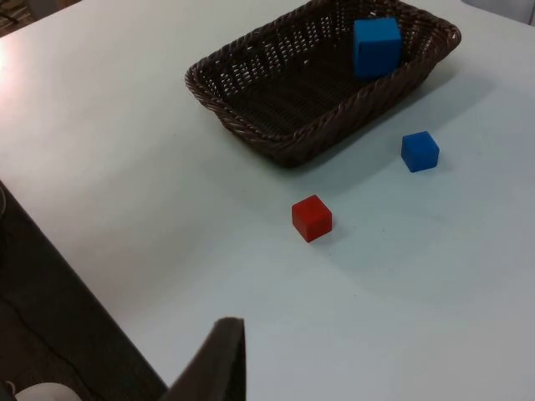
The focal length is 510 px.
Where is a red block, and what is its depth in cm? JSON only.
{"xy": [312, 218], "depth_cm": 48.4}
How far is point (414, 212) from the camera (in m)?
0.509
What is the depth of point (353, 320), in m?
0.436
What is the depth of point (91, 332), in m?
1.312
